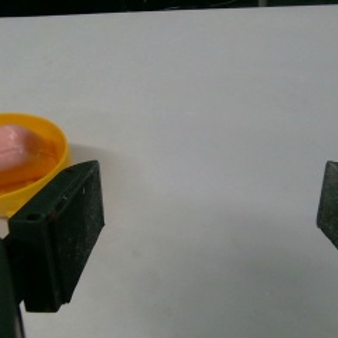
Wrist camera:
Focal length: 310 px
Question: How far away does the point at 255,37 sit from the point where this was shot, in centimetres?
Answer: 32.8 cm

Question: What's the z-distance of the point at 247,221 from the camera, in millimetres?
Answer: 197 mm

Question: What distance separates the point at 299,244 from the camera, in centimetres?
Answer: 18.1 cm

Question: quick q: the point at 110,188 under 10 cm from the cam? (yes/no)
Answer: No

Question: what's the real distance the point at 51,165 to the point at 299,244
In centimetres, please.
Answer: 16.4 cm

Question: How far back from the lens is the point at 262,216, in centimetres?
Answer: 19.7 cm

